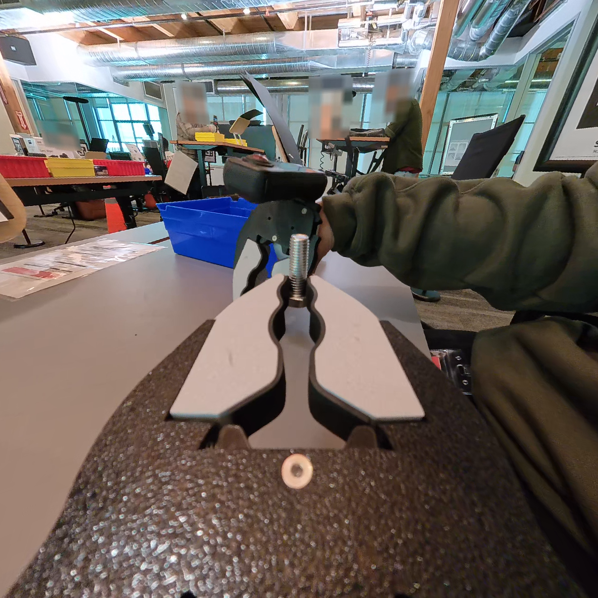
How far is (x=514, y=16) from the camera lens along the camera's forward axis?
9.881ft

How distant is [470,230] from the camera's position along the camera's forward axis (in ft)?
0.883

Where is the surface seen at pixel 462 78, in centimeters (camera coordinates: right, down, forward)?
(319.5, -429.3, 488.8)

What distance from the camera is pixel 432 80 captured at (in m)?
3.078

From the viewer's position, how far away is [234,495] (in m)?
0.046

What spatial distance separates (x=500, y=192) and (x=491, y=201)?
11 mm

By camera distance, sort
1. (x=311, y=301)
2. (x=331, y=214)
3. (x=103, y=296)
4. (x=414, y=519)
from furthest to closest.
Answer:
(x=103, y=296) → (x=331, y=214) → (x=311, y=301) → (x=414, y=519)

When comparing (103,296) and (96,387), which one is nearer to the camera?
(96,387)

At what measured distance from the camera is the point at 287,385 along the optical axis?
0.228 m

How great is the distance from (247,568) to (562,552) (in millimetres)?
255

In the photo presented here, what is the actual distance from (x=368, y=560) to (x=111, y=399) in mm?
242

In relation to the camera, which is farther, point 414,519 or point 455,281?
point 455,281

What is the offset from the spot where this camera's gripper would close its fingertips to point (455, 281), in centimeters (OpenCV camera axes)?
(19.1, -1.1, 16.3)

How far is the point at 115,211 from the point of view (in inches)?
120.96

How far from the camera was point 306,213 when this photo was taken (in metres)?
0.255

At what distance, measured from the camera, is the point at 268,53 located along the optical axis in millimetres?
4868

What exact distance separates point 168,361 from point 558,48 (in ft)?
19.508

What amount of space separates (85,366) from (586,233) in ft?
1.620

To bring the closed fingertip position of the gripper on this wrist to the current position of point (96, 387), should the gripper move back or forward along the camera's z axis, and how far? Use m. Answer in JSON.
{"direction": "forward", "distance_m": 0.076}

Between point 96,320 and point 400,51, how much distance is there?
6.399 metres

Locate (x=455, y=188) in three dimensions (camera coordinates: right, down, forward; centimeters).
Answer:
(17.2, -12.2, 27.6)

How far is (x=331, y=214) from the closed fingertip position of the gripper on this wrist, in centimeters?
17.1

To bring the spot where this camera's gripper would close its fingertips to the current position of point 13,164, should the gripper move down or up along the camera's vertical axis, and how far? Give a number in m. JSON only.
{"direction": "up", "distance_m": 0.690}

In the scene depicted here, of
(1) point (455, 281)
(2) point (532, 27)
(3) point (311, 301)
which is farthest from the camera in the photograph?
(2) point (532, 27)

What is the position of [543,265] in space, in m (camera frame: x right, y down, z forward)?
(0.256, -0.035, 0.262)

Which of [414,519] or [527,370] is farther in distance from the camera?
[527,370]

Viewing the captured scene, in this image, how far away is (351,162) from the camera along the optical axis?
2.806 m
